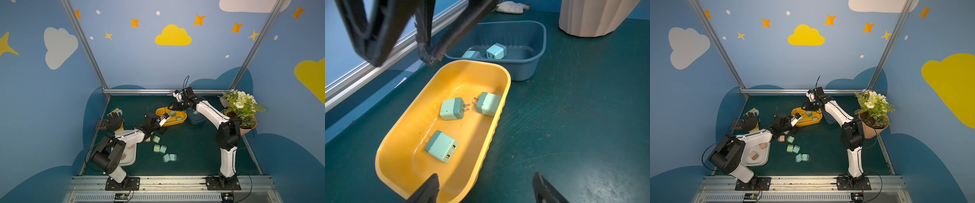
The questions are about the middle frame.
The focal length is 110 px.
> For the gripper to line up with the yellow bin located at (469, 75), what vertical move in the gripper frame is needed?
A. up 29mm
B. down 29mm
A.
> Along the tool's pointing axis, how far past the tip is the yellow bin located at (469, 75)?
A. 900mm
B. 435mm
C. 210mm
C.
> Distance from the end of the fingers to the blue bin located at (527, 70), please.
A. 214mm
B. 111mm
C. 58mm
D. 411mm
A.
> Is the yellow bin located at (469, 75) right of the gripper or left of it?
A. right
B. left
B.
